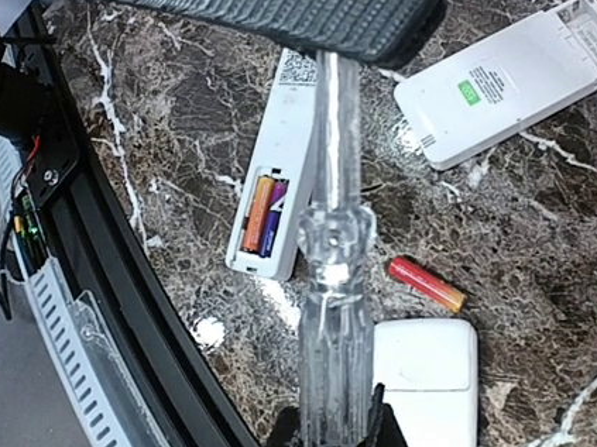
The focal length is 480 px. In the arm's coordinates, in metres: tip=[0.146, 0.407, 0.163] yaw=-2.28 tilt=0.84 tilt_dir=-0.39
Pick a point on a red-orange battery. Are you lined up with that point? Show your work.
Red-orange battery: pixel (404, 270)
Going straight down, the gripper lands at: (334, 425)
Offset right in the image ≈ -0.011 m, ignoring height (the point only appears right of the landing spot because of the viewpoint)
Offset up in the image ≈ 0.055 m
Image right, in the arm's axes = (cos(yaw), sin(yaw)) = (cos(-2.28), sin(-2.28)) = (-0.651, -0.759)
Image up, in the arm's axes = (-sin(yaw), cos(yaw)) = (0.759, -0.651)
Move = offset right * image right + offset up * image up = -0.011 * (-0.651, -0.759) + 0.055 * (0.759, -0.651) = (0.049, -0.027) m
New position = tip + move = (0.146, 0.407) + (0.049, -0.027) = (0.195, 0.380) m
Distance to move = sqrt(0.049^2 + (-0.027)^2) = 0.056 m
Lined up (within 0.02 m)? 0.056 >= 0.02, so no
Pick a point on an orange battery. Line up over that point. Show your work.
Orange battery: pixel (263, 199)
Going straight down, the gripper lands at: (334, 425)
Offset right in the image ≈ -0.089 m
Offset up in the image ≈ 0.098 m
Image right, in the arm's axes = (cos(yaw), sin(yaw)) = (cos(-2.28), sin(-2.28)) = (-0.651, -0.759)
Image up, in the arm's axes = (-sin(yaw), cos(yaw)) = (0.759, -0.651)
Move = offset right * image right + offset up * image up = -0.089 * (-0.651, -0.759) + 0.098 * (0.759, -0.651) = (0.132, 0.004) m
New position = tip + move = (0.146, 0.407) + (0.132, 0.004) = (0.278, 0.411) m
Distance to move = sqrt(0.132^2 + 0.004^2) = 0.132 m
Lined up already (within 0.02 m)? 0.132 >= 0.02, so no
